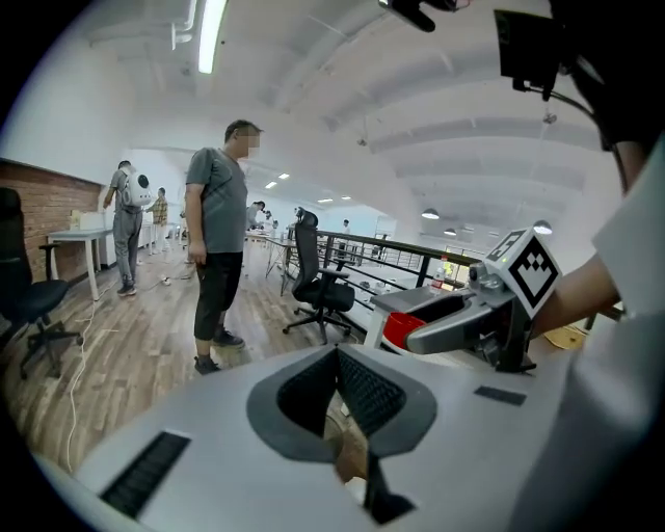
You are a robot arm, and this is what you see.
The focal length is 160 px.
Relative to the camera, the red cup located at (400, 329) sits at a depth of 17.1 cm.
Going straight from the spot at (236, 249) to the red cup located at (400, 329) covers 97.8 cm.
The picture puts the spot at (280, 280) at a depth of 280.4 cm.
Between the spot at (333, 324) and the spot at (298, 299), the one that lies farther from the camera is the spot at (333, 324).
